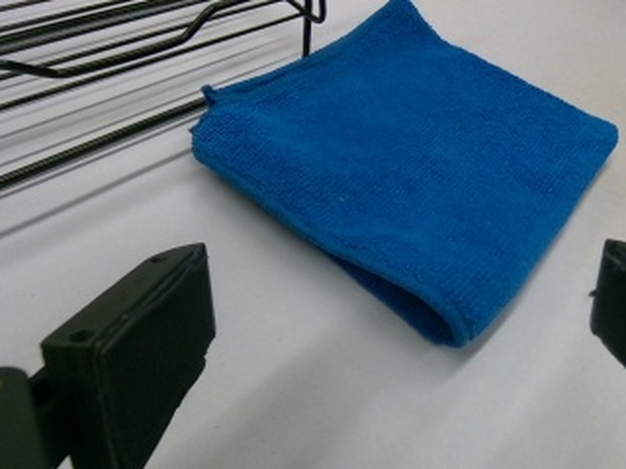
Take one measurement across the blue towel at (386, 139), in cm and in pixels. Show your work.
True size ~ 14.8 cm
Edges: (283, 69), (544, 248)
Size in pixels = sqrt((544 - 283)**2 + (248 - 69)**2) = 316 px
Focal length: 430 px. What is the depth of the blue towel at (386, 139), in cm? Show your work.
Distance from the camera = focal length * true size / size in pixels = 430 * 14.8 / 316 = 20.1 cm
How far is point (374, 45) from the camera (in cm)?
23.1
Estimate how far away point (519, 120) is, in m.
0.215
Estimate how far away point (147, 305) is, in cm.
7.0
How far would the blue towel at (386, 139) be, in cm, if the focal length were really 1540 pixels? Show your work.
Distance from the camera = focal length * true size / size in pixels = 1540 * 14.8 / 316 = 72.1 cm
